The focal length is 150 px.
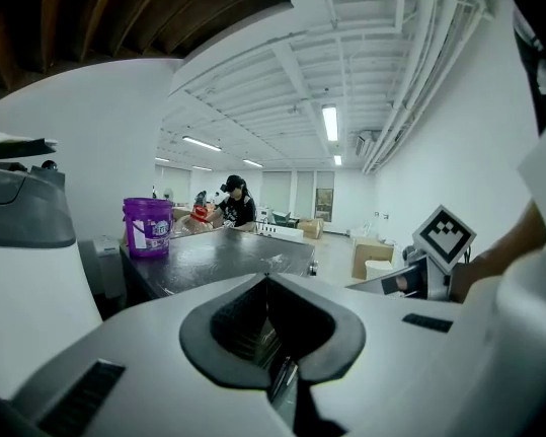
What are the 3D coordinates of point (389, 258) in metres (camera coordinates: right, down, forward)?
(1.995, 0.719, 2.296)

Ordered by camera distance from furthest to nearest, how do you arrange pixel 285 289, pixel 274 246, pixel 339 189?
pixel 339 189
pixel 274 246
pixel 285 289

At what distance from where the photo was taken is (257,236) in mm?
784

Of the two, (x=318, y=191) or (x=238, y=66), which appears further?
(x=318, y=191)

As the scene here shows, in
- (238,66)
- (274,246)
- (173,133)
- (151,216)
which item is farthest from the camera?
(173,133)

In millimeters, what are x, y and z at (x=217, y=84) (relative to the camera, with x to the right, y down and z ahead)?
(-772, -1865, 1592)

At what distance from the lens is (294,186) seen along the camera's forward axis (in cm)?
507.7

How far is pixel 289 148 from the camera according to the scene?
4347 mm

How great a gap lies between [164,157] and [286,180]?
4.132 m

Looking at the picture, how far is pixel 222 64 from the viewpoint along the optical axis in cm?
102.8

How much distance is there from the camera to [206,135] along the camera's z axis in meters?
3.435

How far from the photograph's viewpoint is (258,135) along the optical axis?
351.0cm

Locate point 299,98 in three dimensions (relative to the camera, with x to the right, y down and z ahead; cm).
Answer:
(43.3, -183.4, 193.9)

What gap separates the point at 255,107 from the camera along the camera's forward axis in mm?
2253

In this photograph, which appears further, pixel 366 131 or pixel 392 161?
pixel 392 161

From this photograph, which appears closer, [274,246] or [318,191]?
[274,246]

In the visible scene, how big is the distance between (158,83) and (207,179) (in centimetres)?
435.1

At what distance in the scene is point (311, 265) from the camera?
552 mm

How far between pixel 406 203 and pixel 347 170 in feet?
9.204

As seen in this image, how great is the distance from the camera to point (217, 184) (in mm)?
5167

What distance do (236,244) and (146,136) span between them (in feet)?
4.535

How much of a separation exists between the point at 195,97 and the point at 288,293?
2.962 metres

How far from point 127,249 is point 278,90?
2457 millimetres
